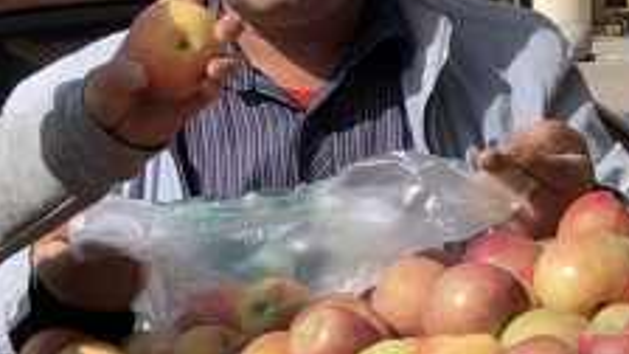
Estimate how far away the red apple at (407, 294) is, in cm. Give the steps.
Edges: (426, 254), (394, 333)
True size ≈ 12.3 cm
Apparent size = √((426 − 394)² + (333 − 254)²) = 85 px
Focal length ≈ 2180 px
Distance from the camera = focal length × true size ÷ apparent size = 2180 × 12.3 ÷ 85 = 315.5 cm
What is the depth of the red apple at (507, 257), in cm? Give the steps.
Edges: (468, 244), (533, 270)
True size ≈ 10.5 cm
Apparent size = √((533 − 468)² + (270 − 244)²) = 70 px
Distance from the camera = focal length × true size ÷ apparent size = 2180 × 10.5 ÷ 70 = 327.0 cm
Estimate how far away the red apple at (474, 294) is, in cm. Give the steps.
Edges: (425, 300), (528, 300)
True size ≈ 14.4 cm
Apparent size = 528 − 425 = 103 px
Distance from the camera = focal length × true size ÷ apparent size = 2180 × 14.4 ÷ 103 = 304.8 cm
